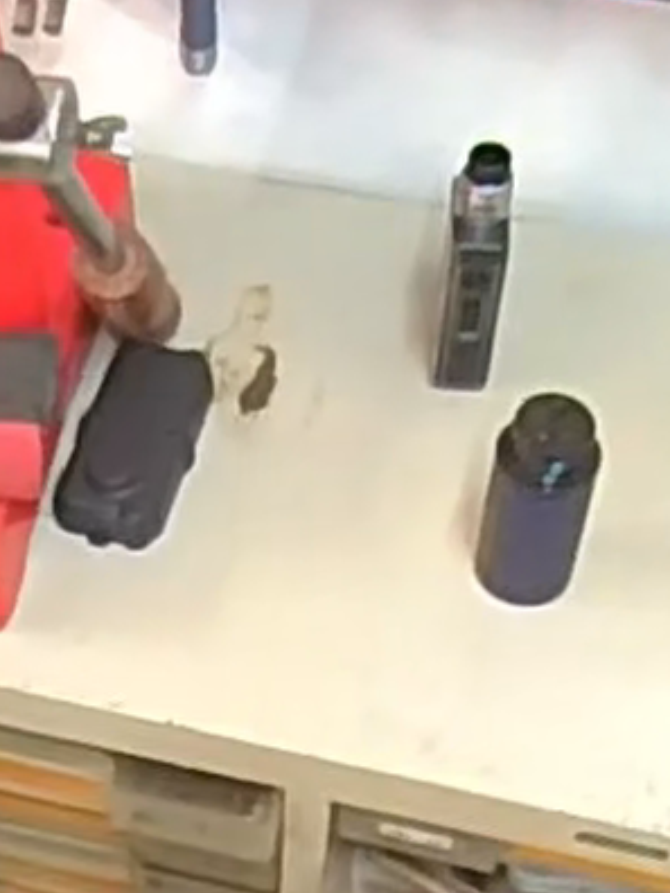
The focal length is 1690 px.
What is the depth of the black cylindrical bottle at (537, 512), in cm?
69.1
